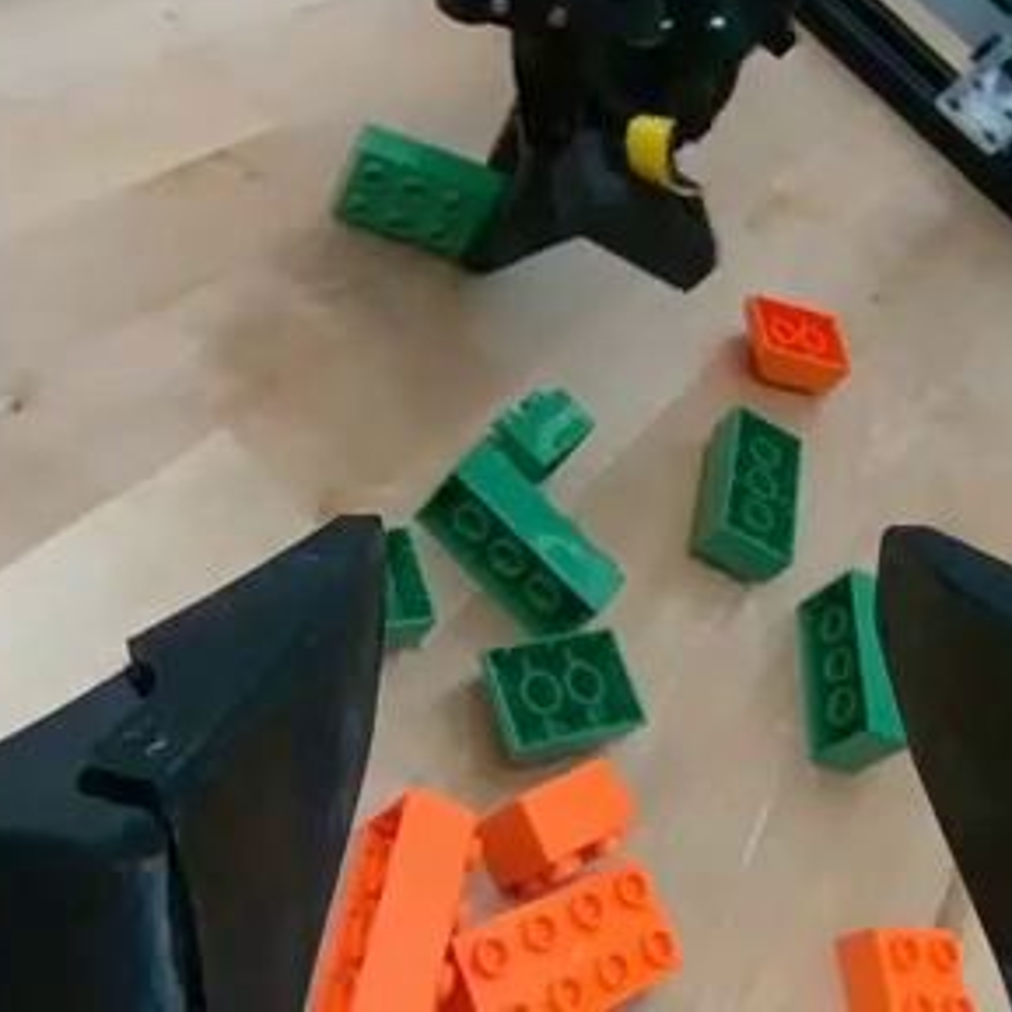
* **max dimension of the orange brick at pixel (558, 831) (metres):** 0.044
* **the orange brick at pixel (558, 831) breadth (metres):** 0.026
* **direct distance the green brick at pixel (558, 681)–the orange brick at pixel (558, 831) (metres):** 0.053
